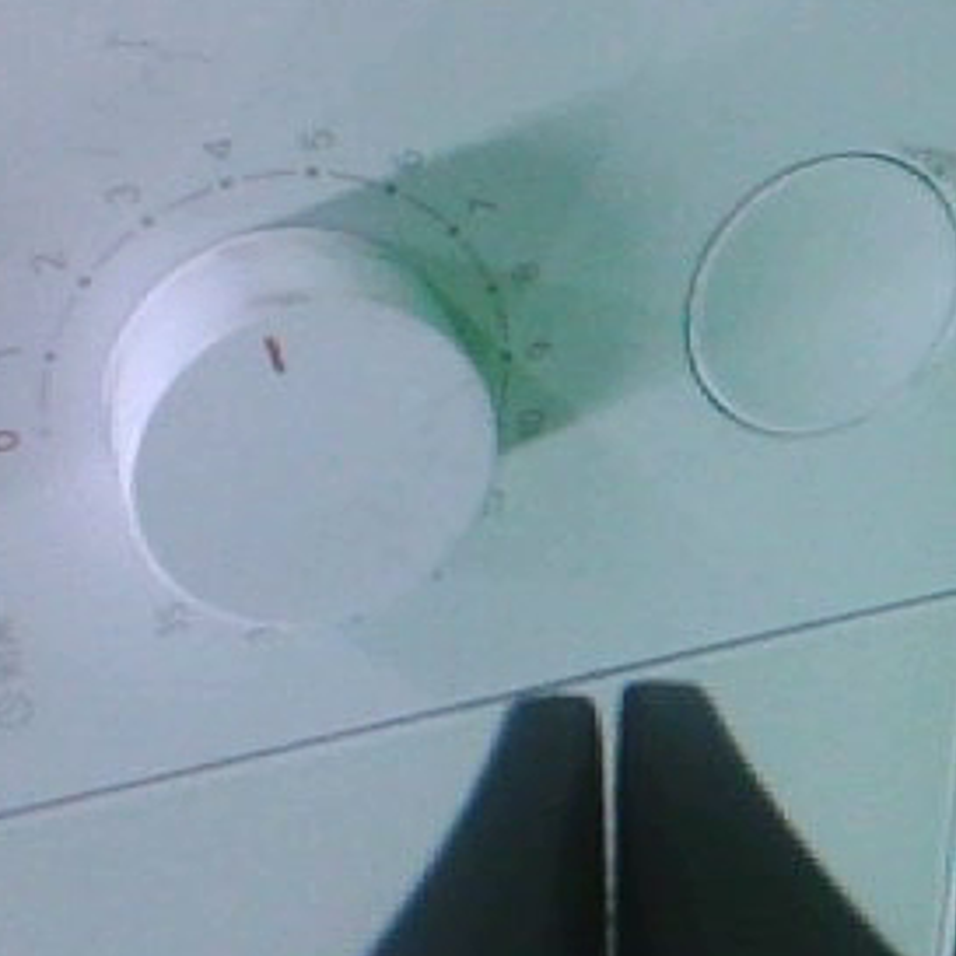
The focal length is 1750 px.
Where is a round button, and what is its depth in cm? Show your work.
Position in the image: (828, 295)
Endpoints: (715, 403), (935, 183)
Size in pixels = sqrt((935 - 715)^2 + (403 - 183)^2) = 311 px
Real size: about 3.4 cm
Depth = focal length * real size / size in pixels = 1750 * 3.4 / 311 = 19.1 cm
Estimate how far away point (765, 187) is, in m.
0.188
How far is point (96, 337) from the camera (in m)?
0.172
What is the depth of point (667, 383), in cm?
19.5
